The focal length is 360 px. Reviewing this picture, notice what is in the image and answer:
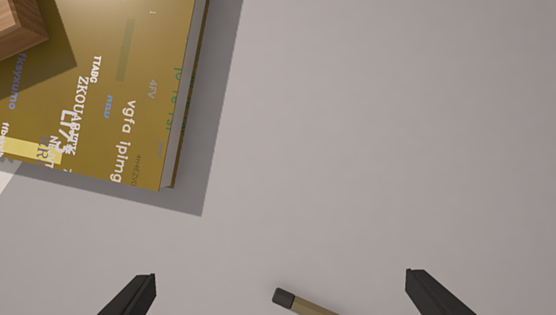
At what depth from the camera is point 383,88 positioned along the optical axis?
20.3 cm

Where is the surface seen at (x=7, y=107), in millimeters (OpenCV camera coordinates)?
(-156, -29, 211)

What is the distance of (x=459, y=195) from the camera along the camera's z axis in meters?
0.198

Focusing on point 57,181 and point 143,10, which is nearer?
point 143,10

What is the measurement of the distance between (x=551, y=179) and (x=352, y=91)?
11.4 centimetres

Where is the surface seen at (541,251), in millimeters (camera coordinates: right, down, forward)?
(139, 49, 192)

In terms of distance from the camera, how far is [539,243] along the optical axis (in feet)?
0.632

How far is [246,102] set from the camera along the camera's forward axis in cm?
21.3

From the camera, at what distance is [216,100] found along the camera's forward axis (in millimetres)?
216

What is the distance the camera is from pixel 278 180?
0.211m

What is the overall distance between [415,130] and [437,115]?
0.014 meters

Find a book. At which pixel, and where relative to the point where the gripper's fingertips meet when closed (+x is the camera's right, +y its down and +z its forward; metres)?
(105,89), offset (-0.098, -0.083, 0.070)

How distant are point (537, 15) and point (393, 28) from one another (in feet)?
0.244

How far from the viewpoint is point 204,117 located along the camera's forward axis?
0.711 feet

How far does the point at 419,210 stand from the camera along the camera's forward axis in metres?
0.201

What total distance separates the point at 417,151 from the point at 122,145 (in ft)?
0.536
